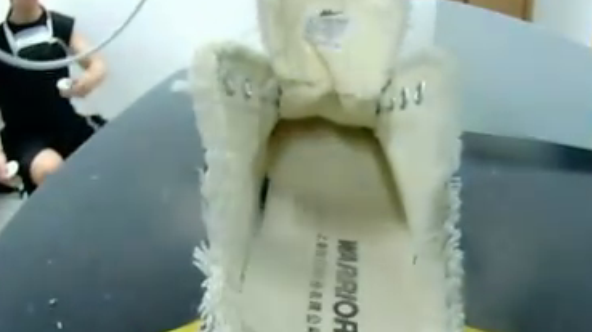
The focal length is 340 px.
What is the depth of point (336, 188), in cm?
16.5
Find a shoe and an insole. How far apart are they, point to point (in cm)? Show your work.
Shoe: at (331, 254), depth ≈ 13.8 cm
Insole: at (331, 286), depth ≈ 12.4 cm
Gap in the image plane ≈ 1.0 cm
Depth gap = 13.8 − 12.4 = 1.4 cm
Distance = √(gap in the image plane² + depth gap²) = √(1.0² + 1.4²) = 1.7 cm
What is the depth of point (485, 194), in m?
0.24
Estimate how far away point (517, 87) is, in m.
0.33
